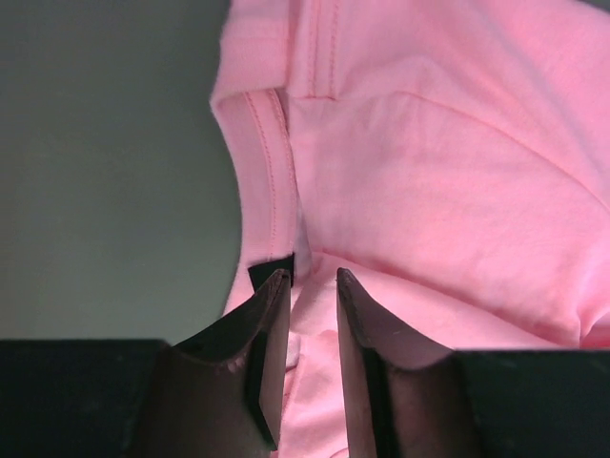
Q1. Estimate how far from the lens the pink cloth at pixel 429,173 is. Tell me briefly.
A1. 0.157 meters.

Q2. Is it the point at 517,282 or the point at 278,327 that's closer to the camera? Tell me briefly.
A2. The point at 278,327 is the nearer one.

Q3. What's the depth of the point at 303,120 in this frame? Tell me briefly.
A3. 0.137 meters, roughly.

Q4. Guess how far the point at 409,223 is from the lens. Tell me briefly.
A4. It's roughly 0.168 meters from the lens.

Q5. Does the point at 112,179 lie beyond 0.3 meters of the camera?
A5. no

